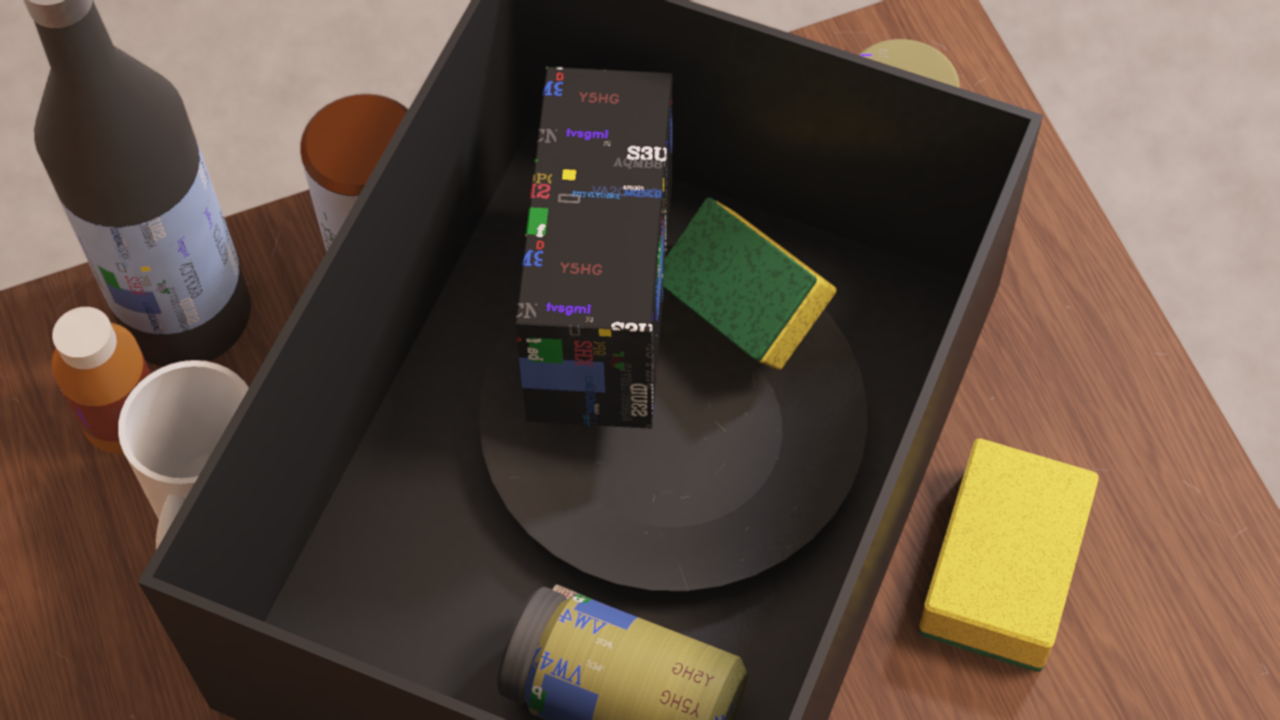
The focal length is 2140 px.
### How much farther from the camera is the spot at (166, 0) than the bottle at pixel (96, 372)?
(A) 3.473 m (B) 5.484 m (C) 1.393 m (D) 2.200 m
(C)

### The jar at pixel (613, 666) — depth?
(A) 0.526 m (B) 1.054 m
(B)

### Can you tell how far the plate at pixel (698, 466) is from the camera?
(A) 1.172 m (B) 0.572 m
(A)

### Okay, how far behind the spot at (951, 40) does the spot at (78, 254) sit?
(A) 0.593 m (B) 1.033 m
(B)

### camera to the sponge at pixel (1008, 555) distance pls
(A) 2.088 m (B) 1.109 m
(B)

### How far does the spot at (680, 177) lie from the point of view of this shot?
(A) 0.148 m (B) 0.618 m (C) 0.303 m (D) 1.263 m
(D)

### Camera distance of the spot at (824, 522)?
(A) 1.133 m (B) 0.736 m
(A)

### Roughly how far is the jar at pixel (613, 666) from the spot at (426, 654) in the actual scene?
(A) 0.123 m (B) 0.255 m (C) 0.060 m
(A)

